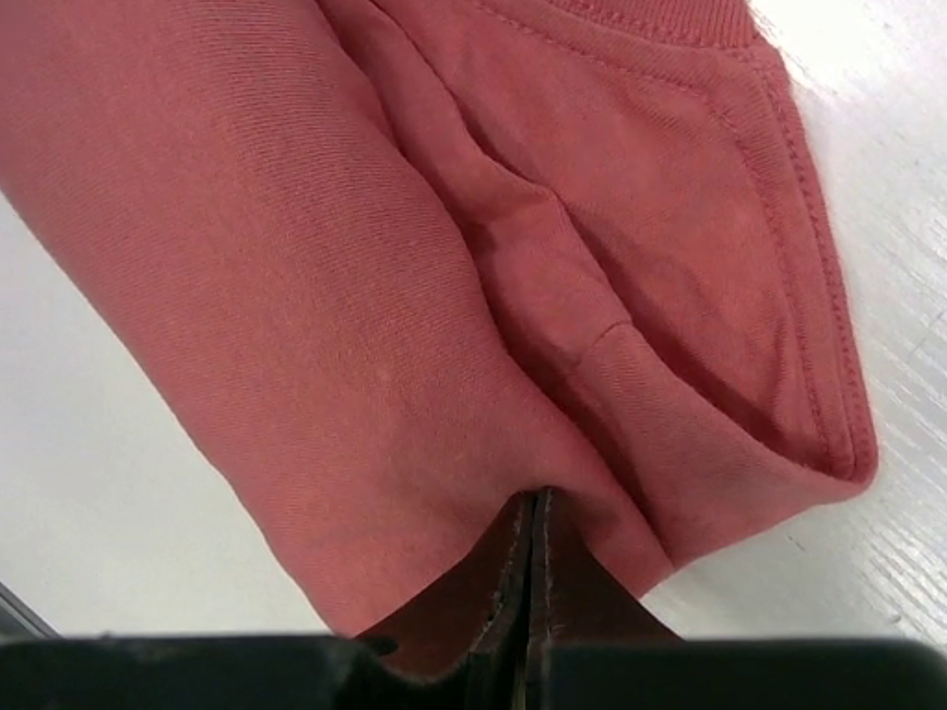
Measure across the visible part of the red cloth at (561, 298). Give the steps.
Real size: about 15.5 cm
Edges: (89, 298), (844, 298)
Apparent size = 844 - 89 = 755 px
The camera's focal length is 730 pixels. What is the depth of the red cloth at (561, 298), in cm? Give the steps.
Distance = focal length * real size / apparent size = 730 * 15.5 / 755 = 15.0 cm
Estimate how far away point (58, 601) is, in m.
0.243
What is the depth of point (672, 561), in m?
0.163
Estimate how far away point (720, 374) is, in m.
0.150
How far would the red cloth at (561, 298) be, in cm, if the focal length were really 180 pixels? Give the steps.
Distance = focal length * real size / apparent size = 180 * 15.5 / 755 = 3.7 cm
